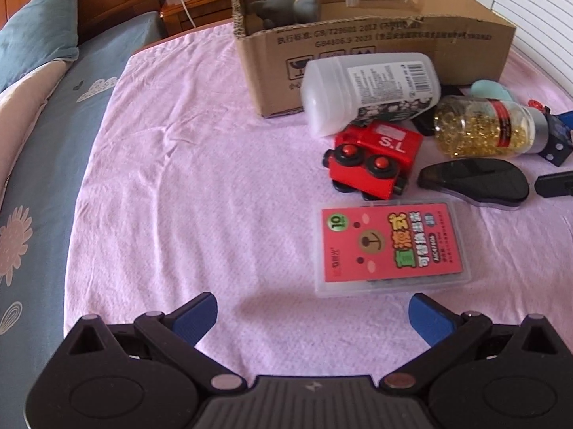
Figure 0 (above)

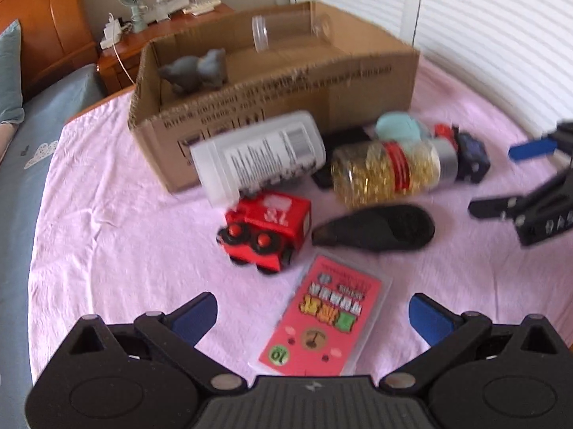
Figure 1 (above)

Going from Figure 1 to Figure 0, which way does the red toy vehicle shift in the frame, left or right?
Right

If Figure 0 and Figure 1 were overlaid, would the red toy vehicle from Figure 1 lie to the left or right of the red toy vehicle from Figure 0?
Left

